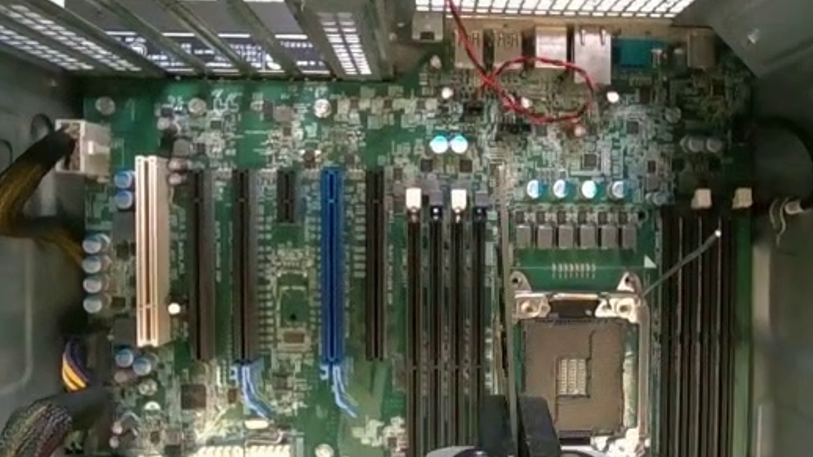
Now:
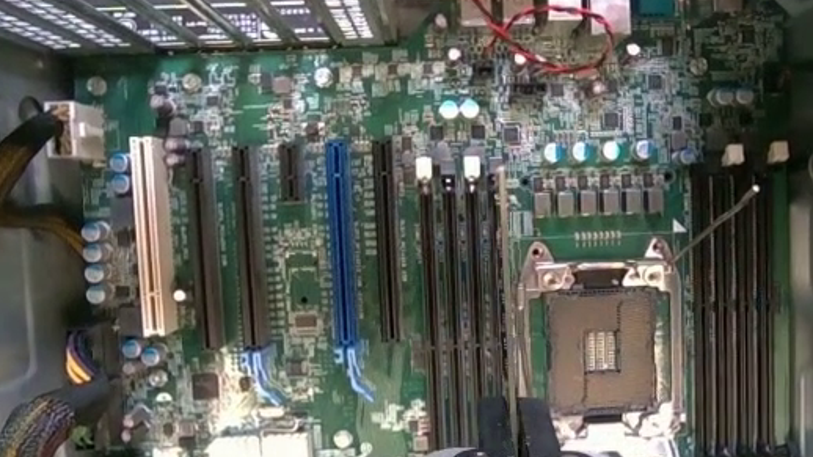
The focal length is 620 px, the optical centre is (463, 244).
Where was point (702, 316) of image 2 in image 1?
[668, 347]
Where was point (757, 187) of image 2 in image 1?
[720, 231]
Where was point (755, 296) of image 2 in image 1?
[718, 330]
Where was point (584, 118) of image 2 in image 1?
[565, 158]
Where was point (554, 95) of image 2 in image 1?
[538, 135]
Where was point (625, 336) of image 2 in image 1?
[596, 364]
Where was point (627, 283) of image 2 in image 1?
[599, 314]
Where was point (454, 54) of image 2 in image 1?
[446, 93]
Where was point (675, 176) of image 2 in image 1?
[648, 215]
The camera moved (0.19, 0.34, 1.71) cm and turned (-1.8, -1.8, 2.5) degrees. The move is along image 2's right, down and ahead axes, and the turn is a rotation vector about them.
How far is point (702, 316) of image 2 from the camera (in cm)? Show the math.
Match in image 1: (668, 347)
Lens distortion: small
Corrected for the turn = (668, 347) rotated by (1.8, 1.8, -2.5) degrees = (693, 319)
Disparity in x = 693 - 702 = -9 px, too small to triangulate
Depth by eye: about 28.9 cm
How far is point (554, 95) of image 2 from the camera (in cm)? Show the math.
Match in image 1: (538, 135)
Lens distortion: small
Corrected for the turn = (538, 135) rotated by (1.8, 1.8, -2.5) degrees = (553, 111)
Disparity in y = 111 - 95 = 16 px
Pixels from centre = 111 - 244 = -133 px
Depth = (focal length * move down - pixels from centre * move ahead) / disparity = (620 * 0.34 - (-133) * 1.71) / 16 = (210.8 - (-227.43)) / 16 = 438.23 / 16 = 27.4 cm
